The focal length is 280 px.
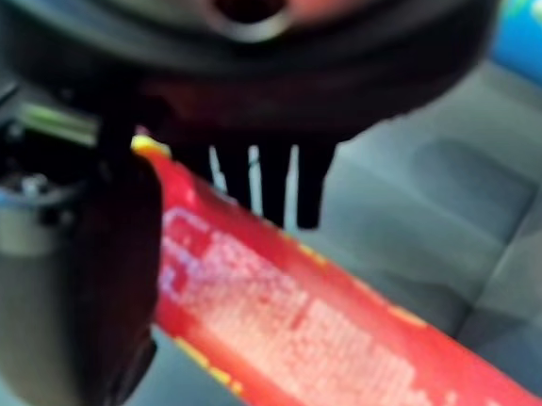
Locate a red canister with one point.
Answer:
[323, 323]

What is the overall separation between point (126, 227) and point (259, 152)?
0.07 metres

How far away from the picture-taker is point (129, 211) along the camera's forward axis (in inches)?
2.46

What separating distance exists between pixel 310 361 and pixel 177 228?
56 mm

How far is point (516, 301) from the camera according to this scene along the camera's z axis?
0.559 feet

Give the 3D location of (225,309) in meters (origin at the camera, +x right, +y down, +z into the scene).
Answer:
(-0.013, 0.031, 0.080)

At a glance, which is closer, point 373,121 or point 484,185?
point 373,121

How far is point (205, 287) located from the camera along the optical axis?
0.08 meters

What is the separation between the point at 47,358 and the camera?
6.7cm

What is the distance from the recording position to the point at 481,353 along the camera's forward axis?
0.17 meters

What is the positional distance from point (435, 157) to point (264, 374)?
23.9 cm

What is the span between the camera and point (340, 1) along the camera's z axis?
4.4cm

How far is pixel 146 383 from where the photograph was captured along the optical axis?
0.645ft

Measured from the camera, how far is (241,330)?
79mm

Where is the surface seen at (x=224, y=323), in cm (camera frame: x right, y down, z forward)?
(-1.3, 3.4, 8.0)

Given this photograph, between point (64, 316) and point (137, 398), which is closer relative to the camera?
point (64, 316)

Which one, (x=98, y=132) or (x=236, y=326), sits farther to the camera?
(x=236, y=326)

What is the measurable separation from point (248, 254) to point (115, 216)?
4.0cm
